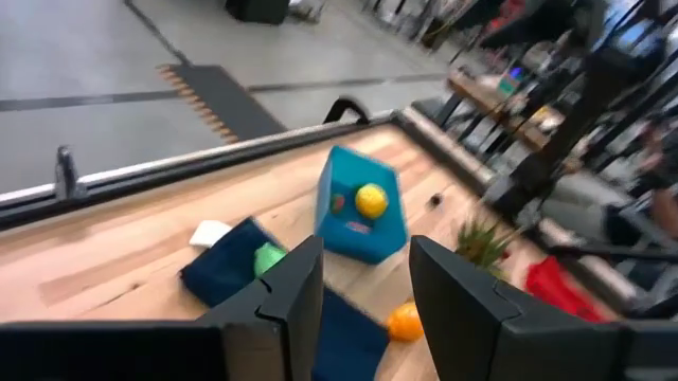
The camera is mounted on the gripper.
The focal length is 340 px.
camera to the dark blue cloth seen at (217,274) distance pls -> 37.9 cm.
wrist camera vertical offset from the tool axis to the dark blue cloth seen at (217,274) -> I'd say 15.8 cm down.
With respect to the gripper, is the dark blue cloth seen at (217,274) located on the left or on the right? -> Left!
